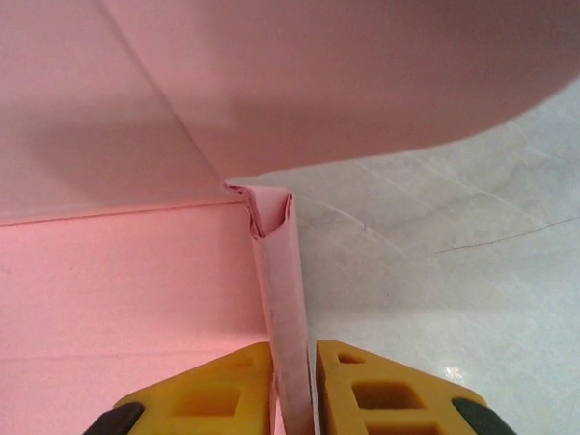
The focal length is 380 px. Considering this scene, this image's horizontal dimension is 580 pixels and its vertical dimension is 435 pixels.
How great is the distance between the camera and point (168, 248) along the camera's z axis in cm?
10.6

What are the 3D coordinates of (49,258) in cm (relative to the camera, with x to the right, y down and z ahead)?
(-7.0, 1.2, 10.9)

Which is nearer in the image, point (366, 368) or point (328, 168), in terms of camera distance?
point (366, 368)

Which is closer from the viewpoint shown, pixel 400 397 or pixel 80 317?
pixel 400 397

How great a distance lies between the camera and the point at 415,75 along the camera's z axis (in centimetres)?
9.7

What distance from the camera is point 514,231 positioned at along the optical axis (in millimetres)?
102

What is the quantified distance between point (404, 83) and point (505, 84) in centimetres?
2.5

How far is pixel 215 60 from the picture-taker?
9.9cm

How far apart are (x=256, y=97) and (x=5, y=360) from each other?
0.367 feet

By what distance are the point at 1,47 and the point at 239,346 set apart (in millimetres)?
105

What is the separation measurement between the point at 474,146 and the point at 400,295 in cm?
4.5

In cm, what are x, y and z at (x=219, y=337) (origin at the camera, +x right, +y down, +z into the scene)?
(-2.0, 3.5, 11.0)

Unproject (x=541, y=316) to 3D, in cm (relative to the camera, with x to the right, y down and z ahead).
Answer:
(7.1, 2.8, 10.6)

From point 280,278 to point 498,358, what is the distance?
81 millimetres

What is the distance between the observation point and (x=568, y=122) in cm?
9.6

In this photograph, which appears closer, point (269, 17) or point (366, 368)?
point (366, 368)

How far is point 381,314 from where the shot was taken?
10.9 cm

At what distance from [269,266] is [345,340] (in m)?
0.056

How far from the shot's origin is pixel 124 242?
0.107 metres

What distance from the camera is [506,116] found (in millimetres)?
97

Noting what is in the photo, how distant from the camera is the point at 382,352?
11.1 cm
